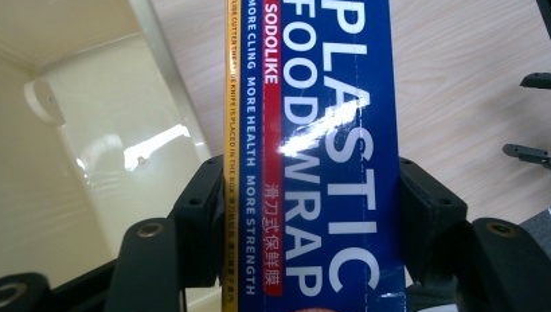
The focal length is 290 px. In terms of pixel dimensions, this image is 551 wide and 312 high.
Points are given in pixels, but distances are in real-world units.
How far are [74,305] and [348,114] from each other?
8.4cm

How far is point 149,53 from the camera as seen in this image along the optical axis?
346mm

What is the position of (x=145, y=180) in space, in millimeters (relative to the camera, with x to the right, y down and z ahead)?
(-152, 29, 342)

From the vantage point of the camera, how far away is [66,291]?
61 mm

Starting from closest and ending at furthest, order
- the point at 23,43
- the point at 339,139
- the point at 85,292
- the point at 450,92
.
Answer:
the point at 85,292 → the point at 339,139 → the point at 23,43 → the point at 450,92

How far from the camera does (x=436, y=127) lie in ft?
1.33

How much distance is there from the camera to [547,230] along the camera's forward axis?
1055 millimetres

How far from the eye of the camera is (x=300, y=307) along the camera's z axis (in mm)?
79

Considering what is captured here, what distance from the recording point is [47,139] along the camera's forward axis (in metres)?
0.30

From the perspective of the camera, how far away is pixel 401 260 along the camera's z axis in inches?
3.28

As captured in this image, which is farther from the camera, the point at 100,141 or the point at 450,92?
the point at 450,92

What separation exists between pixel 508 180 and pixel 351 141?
46.5 cm

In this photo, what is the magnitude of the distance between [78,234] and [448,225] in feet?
1.08

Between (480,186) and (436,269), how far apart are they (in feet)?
1.40

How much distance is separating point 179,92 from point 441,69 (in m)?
0.37

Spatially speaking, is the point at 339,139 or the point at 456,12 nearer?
the point at 339,139

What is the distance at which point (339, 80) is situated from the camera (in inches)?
3.60

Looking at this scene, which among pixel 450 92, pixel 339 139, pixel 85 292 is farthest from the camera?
pixel 450 92

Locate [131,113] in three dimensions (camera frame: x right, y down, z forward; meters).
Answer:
(-0.169, -0.050, 0.341)

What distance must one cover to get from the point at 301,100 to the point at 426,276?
6.0cm

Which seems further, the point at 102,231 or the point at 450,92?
the point at 450,92

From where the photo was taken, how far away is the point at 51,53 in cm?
32.3

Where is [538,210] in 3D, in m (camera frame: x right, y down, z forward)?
(0.394, 0.082, 0.432)
